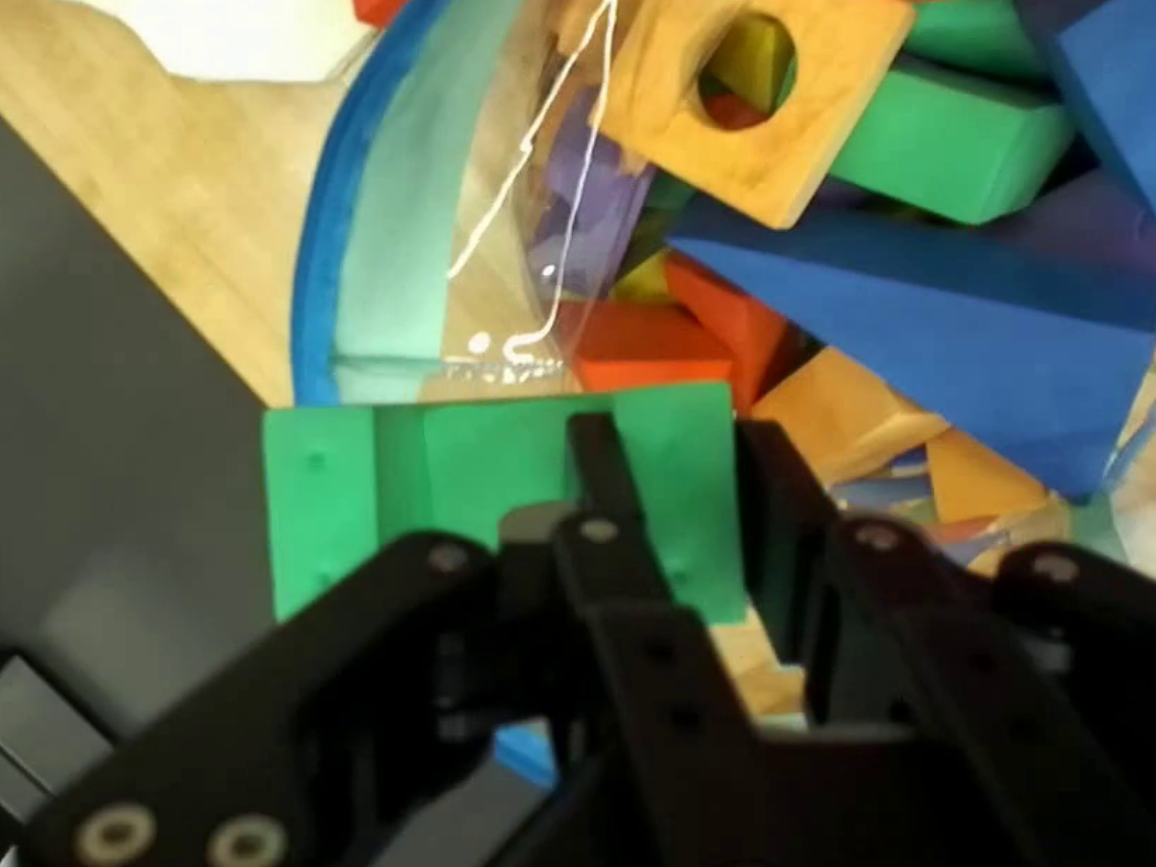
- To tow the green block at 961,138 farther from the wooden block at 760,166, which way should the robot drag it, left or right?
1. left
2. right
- 2. right
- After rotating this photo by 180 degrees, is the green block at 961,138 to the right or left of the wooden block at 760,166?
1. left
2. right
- 1. left
